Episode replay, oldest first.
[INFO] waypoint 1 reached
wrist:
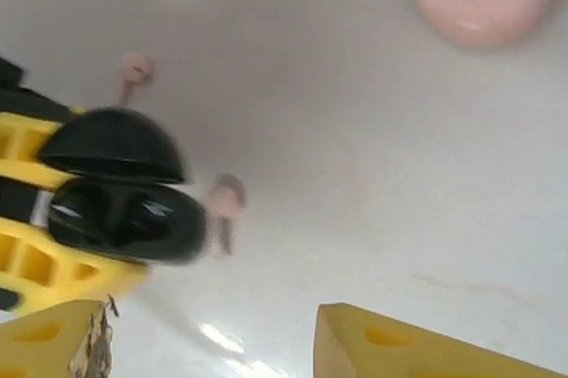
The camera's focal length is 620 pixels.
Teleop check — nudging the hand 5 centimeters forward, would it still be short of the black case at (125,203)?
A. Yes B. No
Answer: A.
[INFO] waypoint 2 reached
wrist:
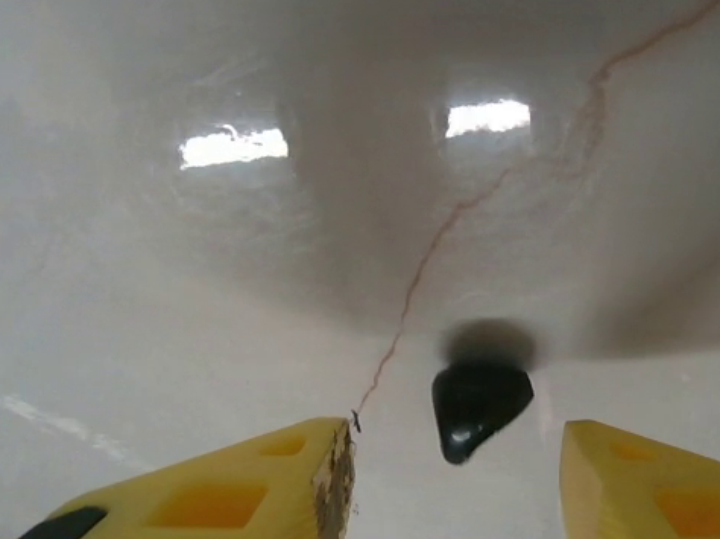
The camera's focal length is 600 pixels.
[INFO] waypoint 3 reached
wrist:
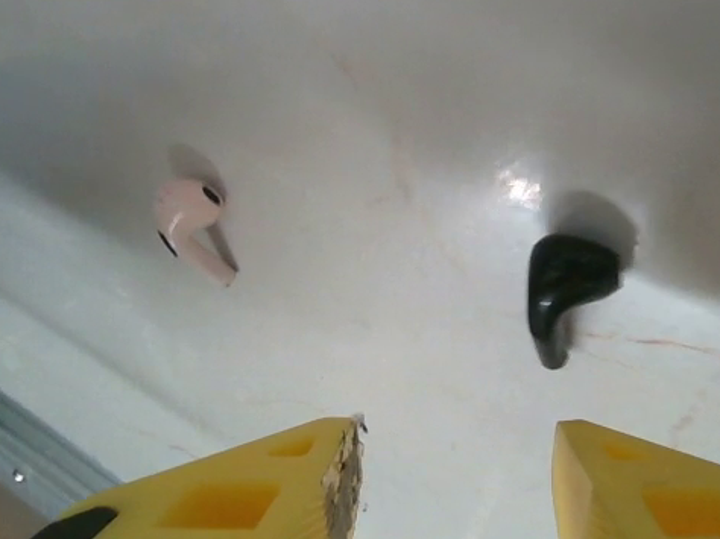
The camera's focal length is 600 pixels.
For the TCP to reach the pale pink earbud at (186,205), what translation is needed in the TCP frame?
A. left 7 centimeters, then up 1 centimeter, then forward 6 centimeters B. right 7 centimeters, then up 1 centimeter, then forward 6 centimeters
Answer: A.
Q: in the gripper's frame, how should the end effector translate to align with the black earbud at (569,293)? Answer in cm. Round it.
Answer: Right 2 centimeters, then up 2 centimeters
